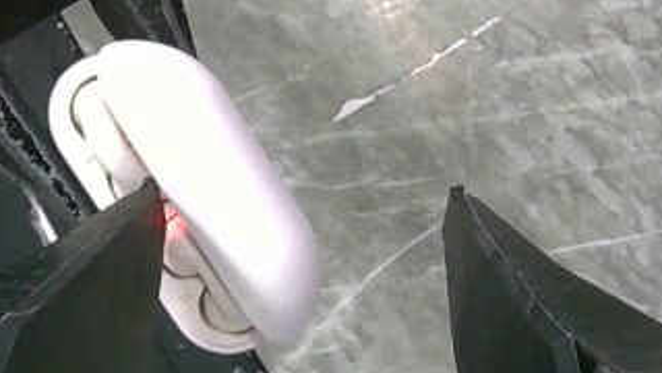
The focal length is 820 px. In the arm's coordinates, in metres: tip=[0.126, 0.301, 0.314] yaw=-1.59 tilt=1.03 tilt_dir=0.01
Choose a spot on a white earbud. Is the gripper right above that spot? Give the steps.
White earbud: at (139, 112)
Spot straight below the gripper: (298, 211)
Offset right in the picture ≈ -0.028 m
Offset up in the picture ≈ 0.017 m
Picture right, in the arm's axes = (cos(yaw), sin(yaw)) = (cos(-1.59), sin(-1.59)) = (-0.019, -1.000)
Picture up, in the arm's axes = (-sin(yaw), cos(yaw)) = (1.000, -0.019)
Move = offset right · picture right + offset up · picture up = -0.028 · (-0.019, -1.000) + 0.017 · (1.000, -0.019) = (0.018, 0.028) m
New position = tip + move = (0.126, 0.301) + (0.018, 0.028) = (0.144, 0.329) m
Distance to move = √(0.018² + 0.028²) = 0.033 m
Lined up (within 0.02 m)? 0.033 ≥ 0.02, so no
